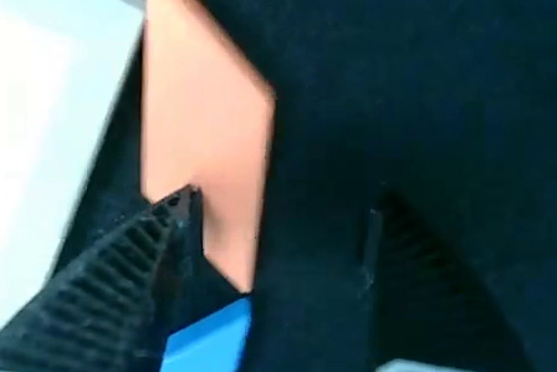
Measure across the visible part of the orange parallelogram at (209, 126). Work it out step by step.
True size ≈ 3.0 cm
Opposite edges: (140, 125), (272, 128)
Size in pixels = √((272 − 140)² + (128 − 125)²) = 132 px
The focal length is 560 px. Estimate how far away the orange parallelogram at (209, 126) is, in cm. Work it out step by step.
Distance from the camera = focal length × true size / size in pixels = 560 × 3.0 / 132 = 12.7 cm
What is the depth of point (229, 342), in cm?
14.4
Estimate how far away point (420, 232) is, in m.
0.11
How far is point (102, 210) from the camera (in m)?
0.14
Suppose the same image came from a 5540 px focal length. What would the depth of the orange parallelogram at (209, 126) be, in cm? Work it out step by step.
Distance from the camera = focal length × true size / size in pixels = 5540 × 3.0 / 132 = 125.9 cm
